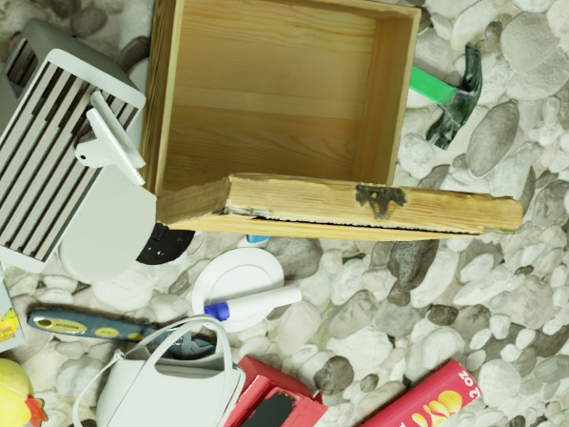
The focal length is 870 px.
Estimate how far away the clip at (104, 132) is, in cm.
88.7
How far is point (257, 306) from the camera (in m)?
1.167
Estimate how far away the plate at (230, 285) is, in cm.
118.7
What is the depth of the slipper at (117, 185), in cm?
101.4
